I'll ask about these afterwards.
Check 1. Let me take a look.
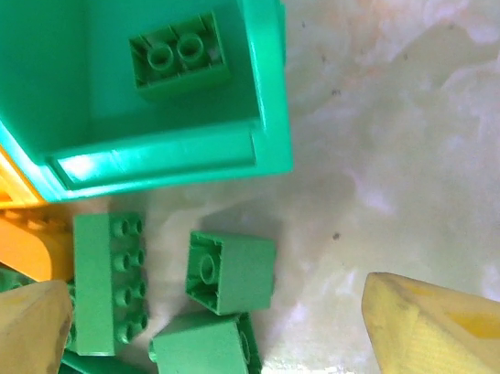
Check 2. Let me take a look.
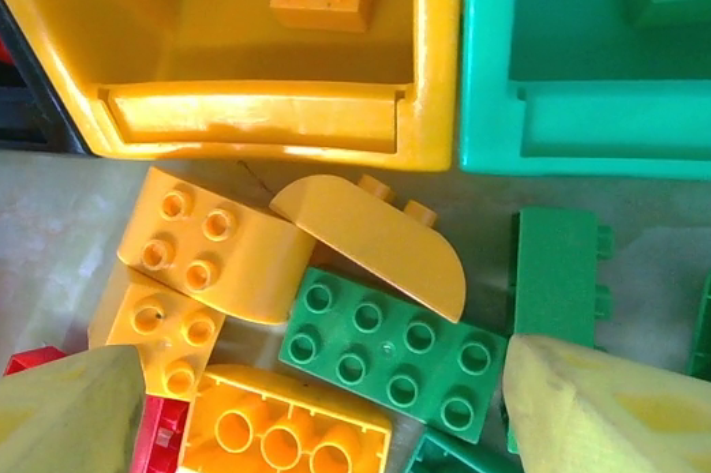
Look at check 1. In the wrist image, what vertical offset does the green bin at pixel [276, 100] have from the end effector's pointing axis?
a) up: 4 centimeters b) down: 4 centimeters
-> a) up: 4 centimeters
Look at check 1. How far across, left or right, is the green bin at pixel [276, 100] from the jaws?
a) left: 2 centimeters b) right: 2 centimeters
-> b) right: 2 centimeters
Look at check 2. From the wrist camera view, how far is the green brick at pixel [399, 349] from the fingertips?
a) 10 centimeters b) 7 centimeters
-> b) 7 centimeters
